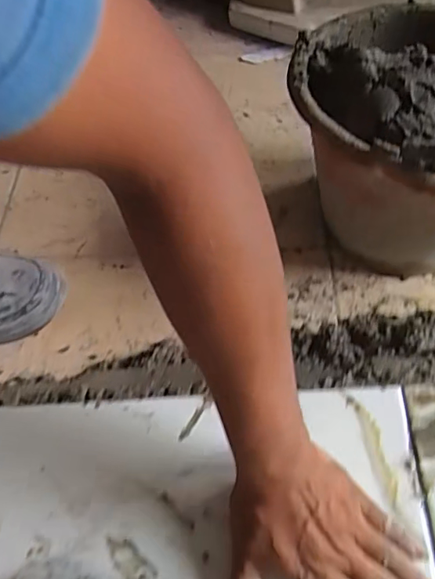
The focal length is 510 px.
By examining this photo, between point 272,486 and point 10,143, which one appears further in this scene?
point 272,486

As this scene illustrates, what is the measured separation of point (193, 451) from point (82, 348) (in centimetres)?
19.7

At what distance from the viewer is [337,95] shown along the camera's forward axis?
0.471 meters

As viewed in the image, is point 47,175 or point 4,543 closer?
point 4,543

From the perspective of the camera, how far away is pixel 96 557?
0.397 meters

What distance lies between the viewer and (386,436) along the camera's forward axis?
418 millimetres

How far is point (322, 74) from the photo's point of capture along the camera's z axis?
1.625 ft

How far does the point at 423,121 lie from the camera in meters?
0.425

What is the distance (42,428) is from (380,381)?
0.298 meters

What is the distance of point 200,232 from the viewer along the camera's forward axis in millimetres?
239

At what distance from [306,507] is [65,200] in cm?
49.6

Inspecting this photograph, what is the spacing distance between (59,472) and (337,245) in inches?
14.72

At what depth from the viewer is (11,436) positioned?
0.457 metres

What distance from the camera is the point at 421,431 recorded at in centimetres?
41.6

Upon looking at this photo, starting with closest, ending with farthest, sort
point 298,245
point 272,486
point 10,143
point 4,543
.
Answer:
point 10,143 < point 272,486 < point 4,543 < point 298,245

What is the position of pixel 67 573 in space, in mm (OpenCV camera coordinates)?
(-108, 210, 394)

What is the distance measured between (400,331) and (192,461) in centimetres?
24.8

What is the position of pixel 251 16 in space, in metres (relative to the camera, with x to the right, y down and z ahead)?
(0.060, -0.446, 0.822)

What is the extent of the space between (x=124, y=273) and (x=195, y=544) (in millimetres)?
319

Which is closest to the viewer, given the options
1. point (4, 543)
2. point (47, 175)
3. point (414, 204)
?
point (4, 543)

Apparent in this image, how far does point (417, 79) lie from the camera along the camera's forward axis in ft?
1.403

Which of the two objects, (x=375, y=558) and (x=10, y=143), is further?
(x=375, y=558)

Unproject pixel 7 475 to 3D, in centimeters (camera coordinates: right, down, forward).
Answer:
(-16.8, 15.1, 44.0)
